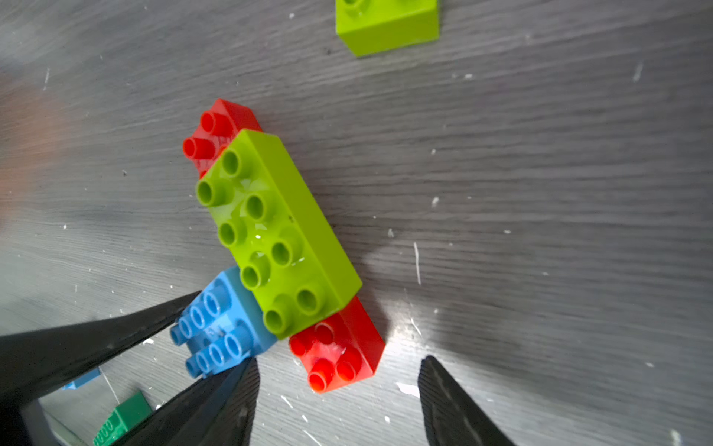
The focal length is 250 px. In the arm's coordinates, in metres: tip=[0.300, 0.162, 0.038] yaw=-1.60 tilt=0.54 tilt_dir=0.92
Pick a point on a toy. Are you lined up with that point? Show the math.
Toy: at (298, 273)
Spot straight below the gripper: (349, 361)
Gap right in the image ≈ -0.013 m
Gap up in the image ≈ 0.037 m
Image right, in the arm's axes = (cos(yaw), sin(yaw)) = (cos(-1.60), sin(-1.60)) = (-0.029, -1.000)
Image up, in the arm's axes = (-sin(yaw), cos(yaw)) = (1.000, -0.029)
Move = gap right * image right + gap up * image up = -0.013 * (-0.029, -1.000) + 0.037 * (1.000, -0.029) = (0.037, 0.012) m
Goal = tip + move = (0.300, 0.162) + (0.037, 0.012) = (0.337, 0.174) m
Length of the move = sqrt(0.037^2 + 0.012^2) = 0.039 m
Lined up (within 0.02 m)? 0.039 >= 0.02, so no
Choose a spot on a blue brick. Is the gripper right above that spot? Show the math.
Blue brick: at (221, 324)
Spot straight below the gripper: (349, 361)
Gap right in the image ≈ -0.050 m
Gap up in the image ≈ 0.011 m
Image right, in the arm's axes = (cos(yaw), sin(yaw)) = (cos(-1.60), sin(-1.60)) = (-0.029, -1.000)
Image up, in the arm's axes = (-sin(yaw), cos(yaw)) = (1.000, -0.029)
Move = gap right * image right + gap up * image up = -0.050 * (-0.029, -1.000) + 0.011 * (1.000, -0.029) = (0.012, 0.050) m
Goal = tip + move = (0.300, 0.162) + (0.012, 0.050) = (0.312, 0.212) m
Length of the move = sqrt(0.012^2 + 0.050^2) = 0.051 m
Lined up (within 0.02 m)? 0.051 >= 0.02, so no
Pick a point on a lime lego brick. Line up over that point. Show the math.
Lime lego brick: at (377, 25)
Spot straight below the gripper: (349, 361)
Gap right in the image ≈ 0.008 m
Gap up in the image ≈ 0.111 m
Image right, in the arm's axes = (cos(yaw), sin(yaw)) = (cos(-1.60), sin(-1.60)) = (-0.029, -1.000)
Image up, in the arm's axes = (-sin(yaw), cos(yaw)) = (1.000, -0.029)
Move = gap right * image right + gap up * image up = 0.008 * (-0.029, -1.000) + 0.111 * (1.000, -0.029) = (0.111, -0.011) m
Goal = tip + move = (0.300, 0.162) + (0.111, -0.011) = (0.411, 0.151) m
Length of the move = sqrt(0.111^2 + (-0.011)^2) = 0.112 m
Lined up before the move (within 0.02 m)? 0.112 >= 0.02, so no
